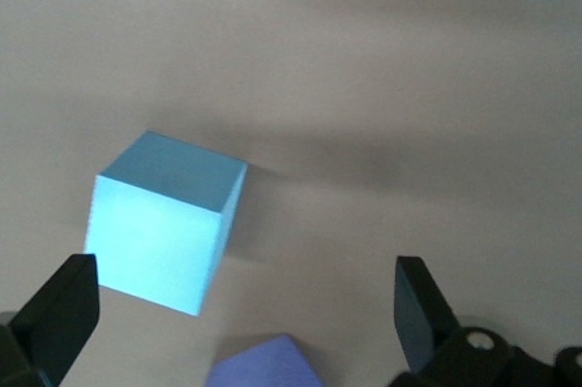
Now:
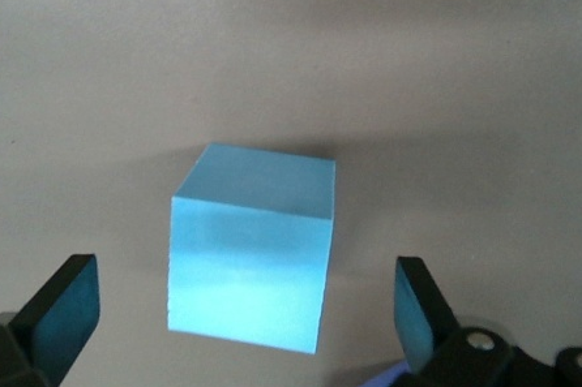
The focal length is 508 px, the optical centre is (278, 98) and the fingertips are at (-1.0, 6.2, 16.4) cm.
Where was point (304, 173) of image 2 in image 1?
[216, 169]
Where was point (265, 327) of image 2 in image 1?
[161, 290]
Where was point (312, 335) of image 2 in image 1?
[196, 301]
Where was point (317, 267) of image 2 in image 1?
[203, 249]
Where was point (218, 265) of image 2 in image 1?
[129, 235]
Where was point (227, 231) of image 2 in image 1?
[139, 210]
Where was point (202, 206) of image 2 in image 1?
[122, 187]
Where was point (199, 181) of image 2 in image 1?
[123, 165]
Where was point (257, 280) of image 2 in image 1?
[158, 252]
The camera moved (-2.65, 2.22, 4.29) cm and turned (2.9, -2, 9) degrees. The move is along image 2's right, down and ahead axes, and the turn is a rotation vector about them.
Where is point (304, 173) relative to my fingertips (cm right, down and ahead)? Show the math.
Same point in image 1: (216, 169)
Lens distortion: small
Corrected for the turn = (216, 169) rotated by (-2.9, 2, -9) degrees = (247, 203)
Shift in x = 247 - 304 = -57 px
Pixels from centre = 247 - 278 = -31 px
Depth = (focal length * move right - pixels from centre * move ahead) / shift = (508 * (-2.65) - (-31) * 4.29) / (-57) = (-1346.2 - (-132.99)) / (-57) = -1213.21 / (-57) = 21.3 cm
Right of the camera = (x - centre x) * depth / focal length = (304 - 278) * 21.3 / 508 = 1.1 cm
Down from the camera = (y - centre y) * depth / focal length = (173 - 98) * 21.3 / 508 = 3.1 cm
Offset = (right, down, depth) - fingertips = (1.1, 3.1, 21.3) - (-1.0, 6.2, 16.4) = (2.1, -3.1, 4.9) cm
Between the fingers? no
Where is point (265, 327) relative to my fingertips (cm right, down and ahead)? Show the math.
Same point in image 1: (161, 290)
Lens distortion: small
Corrected for the turn = (161, 290) rotated by (-2.9, 2, -9) degrees = (211, 333)
Shift in x = 211 - 265 = -54 px
Pixels from centre = 211 - 278 = -67 px
Depth = (focal length * move right - pixels from centre * move ahead) / shift = (508 * (-2.65) - (-67) * 4.29) / (-54) = (-1346.2 - (-287.43)) / (-54) = -1058.77 / (-54) = 19.6 cm
Right of the camera = (x - centre x) * depth / focal length = (265 - 278) * 19.6 / 508 = -0.5 cm
Down from the camera = (y - centre y) * depth / focal length = (327 - 98) * 19.6 / 508 = 8.8 cm
Offset = (right, down, depth) - fingertips = (-0.5, 8.8, 19.6) - (-1.0, 6.2, 16.4) = (0.5, 2.6, 3.2) cm
Between the fingers? no
